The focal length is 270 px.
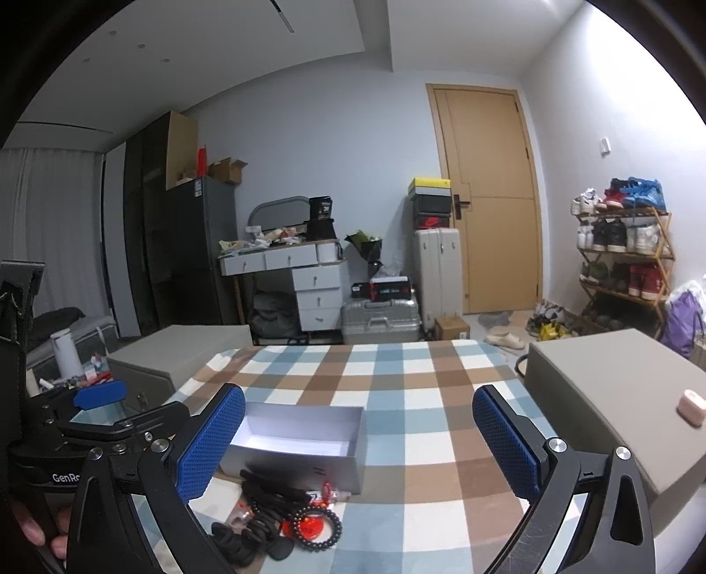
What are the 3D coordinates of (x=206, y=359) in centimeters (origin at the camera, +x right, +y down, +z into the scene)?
(-39.6, 13.5, 60.8)

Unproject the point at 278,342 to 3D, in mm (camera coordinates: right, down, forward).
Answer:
(-635, 277, 2025)

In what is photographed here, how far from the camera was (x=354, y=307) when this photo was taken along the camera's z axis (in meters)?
1.621

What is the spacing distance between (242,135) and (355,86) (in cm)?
116.8

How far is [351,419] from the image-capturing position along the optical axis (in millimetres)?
335

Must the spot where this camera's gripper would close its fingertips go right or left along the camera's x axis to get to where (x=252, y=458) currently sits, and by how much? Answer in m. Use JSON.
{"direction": "left", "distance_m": 0.124}

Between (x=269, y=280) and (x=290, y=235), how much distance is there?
560 millimetres

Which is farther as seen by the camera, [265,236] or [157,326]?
[157,326]

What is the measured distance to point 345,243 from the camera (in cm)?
217.3

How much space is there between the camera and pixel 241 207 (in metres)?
2.235

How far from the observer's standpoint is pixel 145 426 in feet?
0.322

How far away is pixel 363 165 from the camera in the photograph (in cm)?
203.9

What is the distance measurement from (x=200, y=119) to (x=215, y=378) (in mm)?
2977

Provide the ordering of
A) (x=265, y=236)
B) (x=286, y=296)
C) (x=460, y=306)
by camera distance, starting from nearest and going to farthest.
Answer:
1. (x=460, y=306)
2. (x=265, y=236)
3. (x=286, y=296)

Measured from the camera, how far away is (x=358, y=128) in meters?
1.957

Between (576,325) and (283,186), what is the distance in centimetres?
255.1

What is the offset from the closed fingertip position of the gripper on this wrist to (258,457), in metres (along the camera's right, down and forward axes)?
(-0.114, 0.131, 0.125)

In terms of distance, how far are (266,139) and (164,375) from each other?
7.692ft

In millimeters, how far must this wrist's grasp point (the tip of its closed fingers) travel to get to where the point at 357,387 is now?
386

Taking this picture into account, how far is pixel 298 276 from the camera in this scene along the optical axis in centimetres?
185.9

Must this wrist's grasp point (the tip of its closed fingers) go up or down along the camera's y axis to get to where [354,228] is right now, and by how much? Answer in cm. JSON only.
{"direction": "up", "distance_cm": 68.5}

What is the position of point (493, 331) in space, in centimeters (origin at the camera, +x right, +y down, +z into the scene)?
(94.3, 17.4, 177.7)

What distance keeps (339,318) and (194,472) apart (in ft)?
6.076

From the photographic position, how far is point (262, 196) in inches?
86.20

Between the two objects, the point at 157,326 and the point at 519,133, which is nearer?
the point at 519,133

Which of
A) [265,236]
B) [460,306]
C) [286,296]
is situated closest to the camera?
[460,306]

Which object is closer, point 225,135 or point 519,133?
point 519,133
